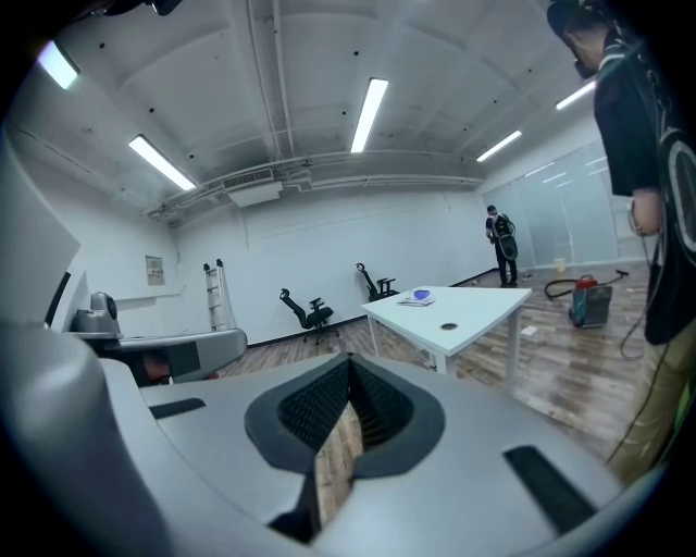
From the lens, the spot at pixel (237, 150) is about 2.06 m away.
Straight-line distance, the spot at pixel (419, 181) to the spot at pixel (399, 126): 1.27 m.
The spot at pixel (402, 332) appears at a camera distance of 0.65 m.
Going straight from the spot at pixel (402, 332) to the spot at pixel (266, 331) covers 3.12 m.
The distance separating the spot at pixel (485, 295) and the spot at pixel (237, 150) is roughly 3.66 m.
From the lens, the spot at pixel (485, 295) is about 0.68 m away.
